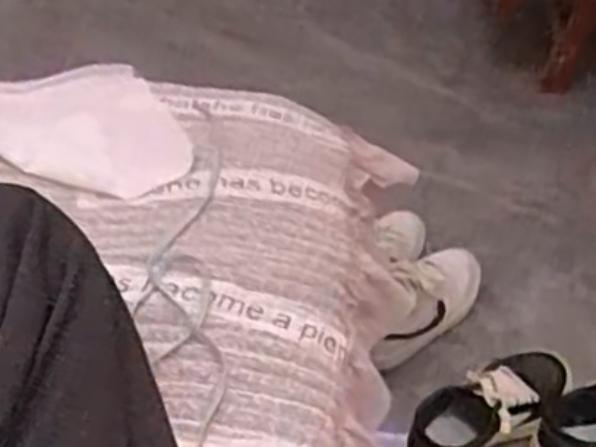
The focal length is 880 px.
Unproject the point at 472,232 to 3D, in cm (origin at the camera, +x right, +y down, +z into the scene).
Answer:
(28.4, 1.4, 143.9)

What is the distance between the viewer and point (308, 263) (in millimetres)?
697

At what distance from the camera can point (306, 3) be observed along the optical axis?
1714 mm

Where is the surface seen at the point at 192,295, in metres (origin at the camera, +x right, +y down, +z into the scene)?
(-0.076, 0.052, 0.637)

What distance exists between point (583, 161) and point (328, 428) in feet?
3.262

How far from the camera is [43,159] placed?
2.382 feet

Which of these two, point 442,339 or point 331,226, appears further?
point 442,339

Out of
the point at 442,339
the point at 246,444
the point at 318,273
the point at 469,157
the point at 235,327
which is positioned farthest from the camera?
the point at 469,157

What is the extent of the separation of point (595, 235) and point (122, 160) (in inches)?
35.21

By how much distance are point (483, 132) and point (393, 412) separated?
652mm

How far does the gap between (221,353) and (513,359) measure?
63.3 centimetres

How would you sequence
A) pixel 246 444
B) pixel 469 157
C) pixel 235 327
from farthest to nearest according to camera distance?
pixel 469 157 → pixel 235 327 → pixel 246 444

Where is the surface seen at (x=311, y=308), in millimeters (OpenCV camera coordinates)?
(10, 65, 673)

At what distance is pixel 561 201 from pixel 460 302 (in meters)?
0.327

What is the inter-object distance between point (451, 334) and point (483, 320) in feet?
0.194

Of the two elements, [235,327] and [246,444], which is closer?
[246,444]

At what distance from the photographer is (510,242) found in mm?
1405

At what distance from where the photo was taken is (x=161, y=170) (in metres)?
0.724

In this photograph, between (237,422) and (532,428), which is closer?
(237,422)

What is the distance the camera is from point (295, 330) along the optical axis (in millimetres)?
654

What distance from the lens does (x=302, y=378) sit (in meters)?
0.631

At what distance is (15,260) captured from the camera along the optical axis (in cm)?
47.1

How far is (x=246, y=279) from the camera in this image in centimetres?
66.6
